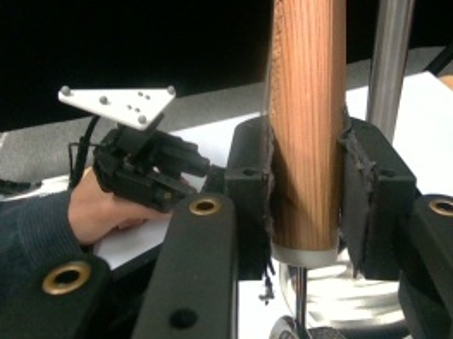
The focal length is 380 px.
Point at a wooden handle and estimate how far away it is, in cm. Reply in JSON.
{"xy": [309, 28], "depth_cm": 9.7}
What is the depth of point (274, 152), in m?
0.098
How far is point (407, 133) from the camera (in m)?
0.476
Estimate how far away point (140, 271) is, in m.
0.067
